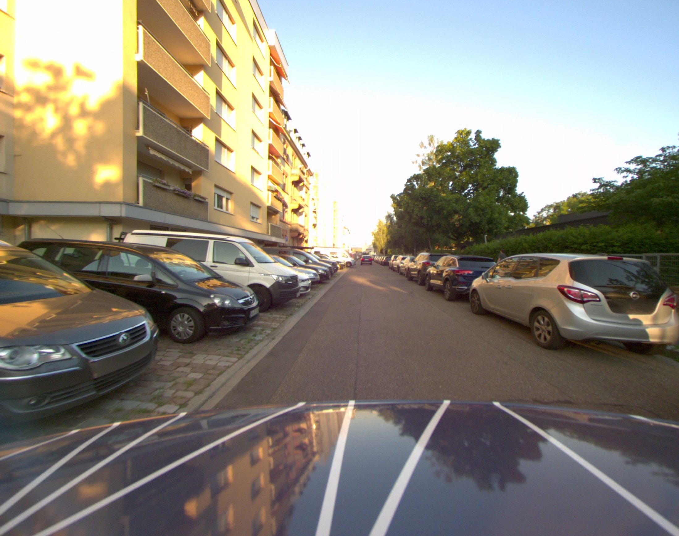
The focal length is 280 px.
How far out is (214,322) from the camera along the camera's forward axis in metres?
4.85

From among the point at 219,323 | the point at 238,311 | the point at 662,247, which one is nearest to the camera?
the point at 219,323

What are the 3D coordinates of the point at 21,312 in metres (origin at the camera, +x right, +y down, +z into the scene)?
(-3.24, 0.45, 3.04)

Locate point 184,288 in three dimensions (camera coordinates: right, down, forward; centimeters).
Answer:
(-277, 35, 518)

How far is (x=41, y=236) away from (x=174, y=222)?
4133 mm

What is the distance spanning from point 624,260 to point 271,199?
2291 cm

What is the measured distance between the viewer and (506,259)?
45.8 ft

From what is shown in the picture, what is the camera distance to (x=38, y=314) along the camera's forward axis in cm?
312

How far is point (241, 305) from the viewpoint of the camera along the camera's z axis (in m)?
5.41

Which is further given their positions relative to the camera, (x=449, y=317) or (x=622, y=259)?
(x=622, y=259)

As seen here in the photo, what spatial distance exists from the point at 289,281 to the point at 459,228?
65.6ft

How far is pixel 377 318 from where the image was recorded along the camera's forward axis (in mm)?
7386

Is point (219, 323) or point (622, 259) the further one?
point (622, 259)

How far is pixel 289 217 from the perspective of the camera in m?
32.8

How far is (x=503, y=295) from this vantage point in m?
5.64

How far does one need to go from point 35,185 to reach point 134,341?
11644mm

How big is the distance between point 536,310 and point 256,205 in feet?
70.7

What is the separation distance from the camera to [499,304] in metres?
5.74

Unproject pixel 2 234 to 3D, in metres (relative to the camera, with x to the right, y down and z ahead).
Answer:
(-11.77, -1.19, 10.35)

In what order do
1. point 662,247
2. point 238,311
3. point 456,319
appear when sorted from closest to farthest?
point 238,311
point 456,319
point 662,247

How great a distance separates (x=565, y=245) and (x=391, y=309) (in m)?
8.04

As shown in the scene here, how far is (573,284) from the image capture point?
12.9 feet

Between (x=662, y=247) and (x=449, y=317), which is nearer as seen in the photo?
(x=449, y=317)
